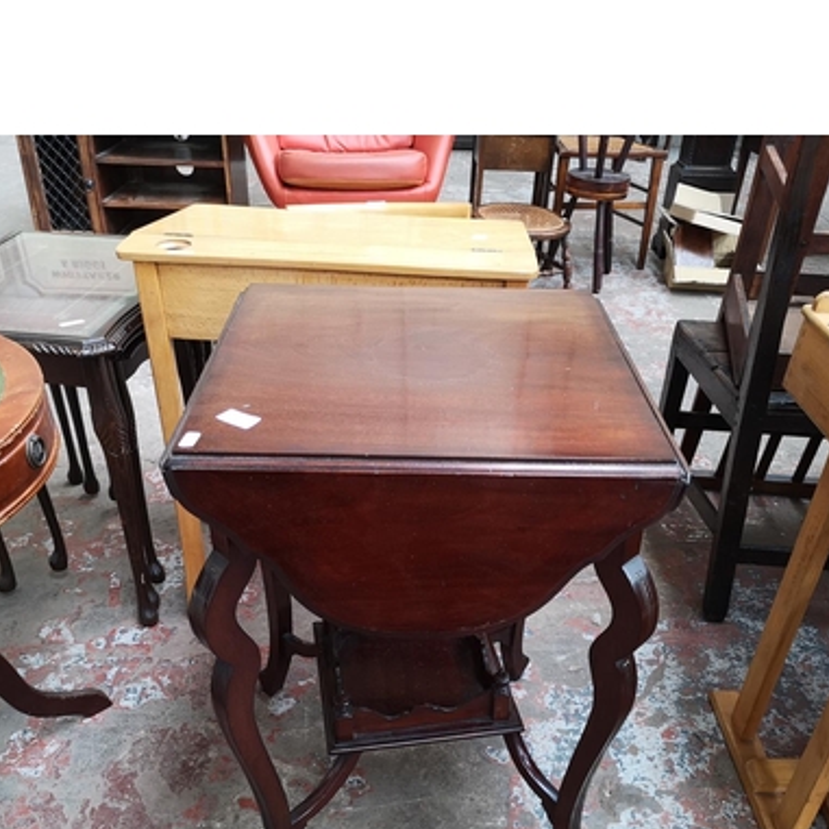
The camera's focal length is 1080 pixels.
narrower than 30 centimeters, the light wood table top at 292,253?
no
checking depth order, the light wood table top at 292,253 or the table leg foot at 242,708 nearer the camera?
table leg foot
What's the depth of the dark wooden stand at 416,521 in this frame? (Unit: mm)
1047
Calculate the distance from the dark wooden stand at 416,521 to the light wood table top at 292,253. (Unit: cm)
62.7
